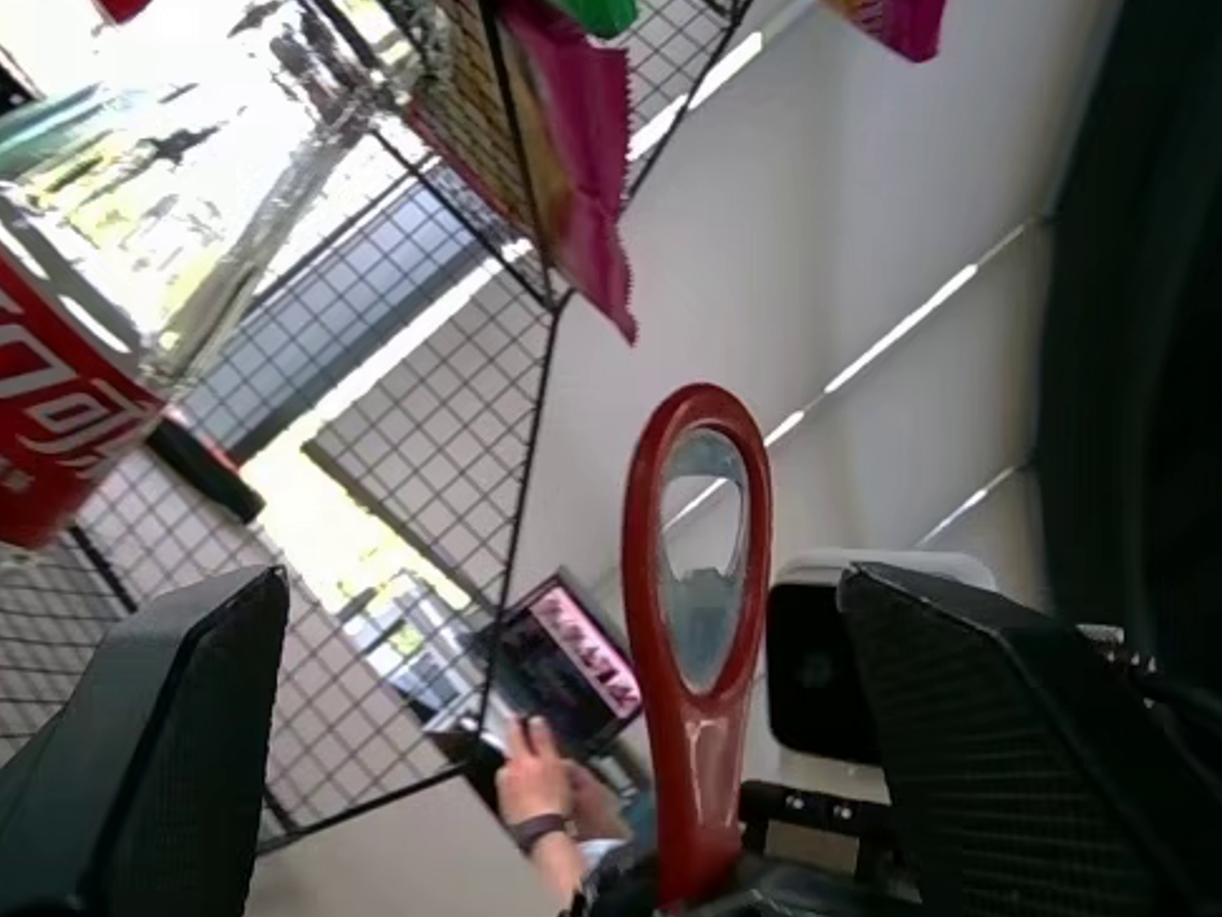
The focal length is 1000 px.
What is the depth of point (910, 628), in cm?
8.8
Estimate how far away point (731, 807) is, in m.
0.148
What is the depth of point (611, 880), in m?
0.188
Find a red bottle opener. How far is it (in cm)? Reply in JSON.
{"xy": [699, 620], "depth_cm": 14.5}
